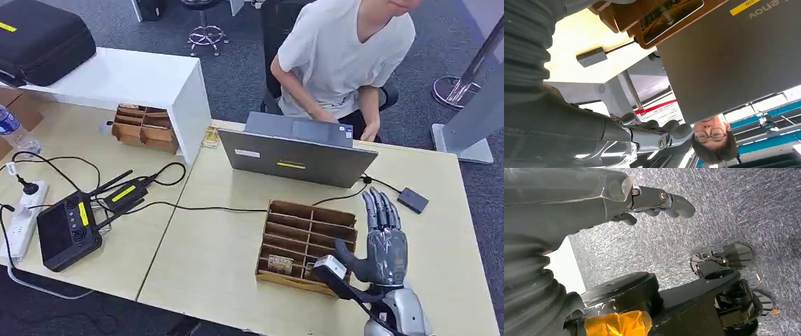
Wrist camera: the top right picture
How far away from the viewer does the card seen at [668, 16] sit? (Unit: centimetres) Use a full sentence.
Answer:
From the viewpoint of this photo, the card seen at [668, 16] is 13 centimetres away.
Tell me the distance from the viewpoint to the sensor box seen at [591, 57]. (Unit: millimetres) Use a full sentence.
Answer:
The sensor box seen at [591, 57] has a depth from the camera of 391 millimetres.
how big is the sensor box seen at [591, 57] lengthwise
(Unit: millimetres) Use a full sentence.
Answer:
The maximum extent of the sensor box seen at [591, 57] is roughly 69 millimetres.
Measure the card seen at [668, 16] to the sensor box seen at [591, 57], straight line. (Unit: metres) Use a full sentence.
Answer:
The actual distance between the card seen at [668, 16] and the sensor box seen at [591, 57] is close to 0.31 metres.
